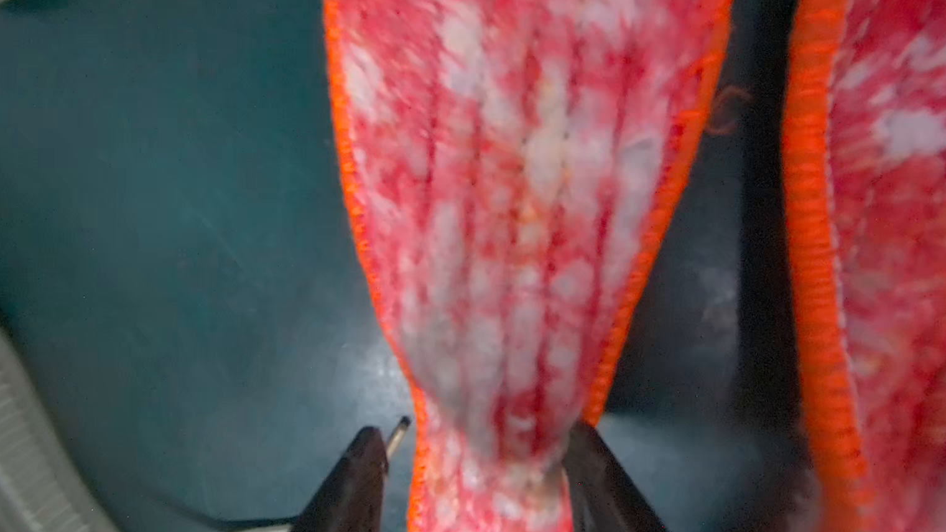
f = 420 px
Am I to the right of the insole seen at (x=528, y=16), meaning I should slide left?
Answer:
No
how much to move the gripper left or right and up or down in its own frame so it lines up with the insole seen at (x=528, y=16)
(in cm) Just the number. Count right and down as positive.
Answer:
[1.1, -8.5]
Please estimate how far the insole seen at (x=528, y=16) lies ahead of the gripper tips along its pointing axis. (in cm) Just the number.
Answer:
1.6
